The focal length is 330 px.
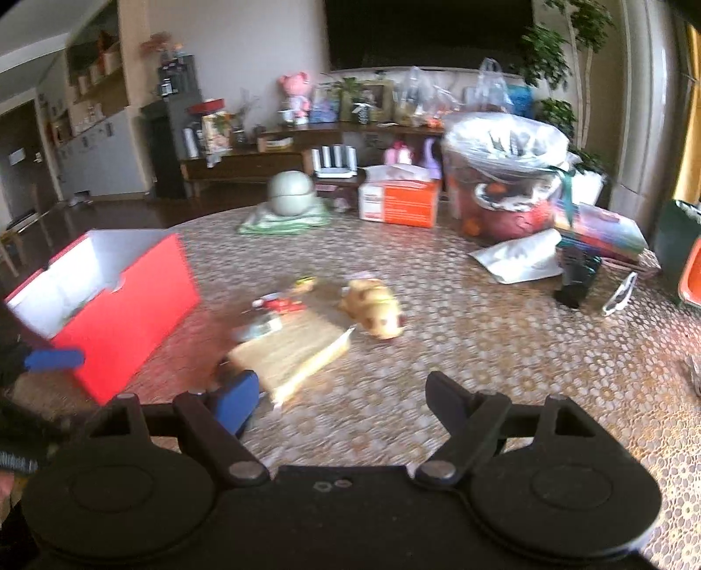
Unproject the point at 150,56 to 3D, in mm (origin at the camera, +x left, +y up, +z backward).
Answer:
(1759, 2205, -1939)

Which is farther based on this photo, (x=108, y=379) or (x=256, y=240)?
(x=256, y=240)

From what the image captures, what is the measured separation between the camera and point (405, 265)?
0.46 metres

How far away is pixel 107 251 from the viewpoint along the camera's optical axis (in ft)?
1.48

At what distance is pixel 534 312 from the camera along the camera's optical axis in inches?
13.96

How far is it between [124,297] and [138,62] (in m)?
3.20

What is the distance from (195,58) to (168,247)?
2703mm

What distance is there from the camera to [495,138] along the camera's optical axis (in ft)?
1.30

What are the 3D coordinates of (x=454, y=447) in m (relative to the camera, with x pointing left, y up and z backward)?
(-0.024, -0.033, -0.064)

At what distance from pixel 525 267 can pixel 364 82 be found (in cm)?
175.5

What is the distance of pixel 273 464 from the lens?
23.8cm

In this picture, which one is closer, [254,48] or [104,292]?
[104,292]

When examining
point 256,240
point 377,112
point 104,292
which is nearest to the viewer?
point 104,292

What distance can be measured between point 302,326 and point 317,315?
2.3 cm

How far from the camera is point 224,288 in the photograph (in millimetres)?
450

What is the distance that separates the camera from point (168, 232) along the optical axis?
1.205 ft

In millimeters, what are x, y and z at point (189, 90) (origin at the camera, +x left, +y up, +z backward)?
(1275, 1724, -2070)

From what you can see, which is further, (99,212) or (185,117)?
(99,212)

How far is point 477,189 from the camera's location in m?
0.47

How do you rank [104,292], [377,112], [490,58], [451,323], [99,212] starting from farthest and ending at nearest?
[99,212], [377,112], [490,58], [451,323], [104,292]

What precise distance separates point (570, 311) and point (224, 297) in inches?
18.26

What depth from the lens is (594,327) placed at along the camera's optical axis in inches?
12.60

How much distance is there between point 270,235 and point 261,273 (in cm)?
12.7
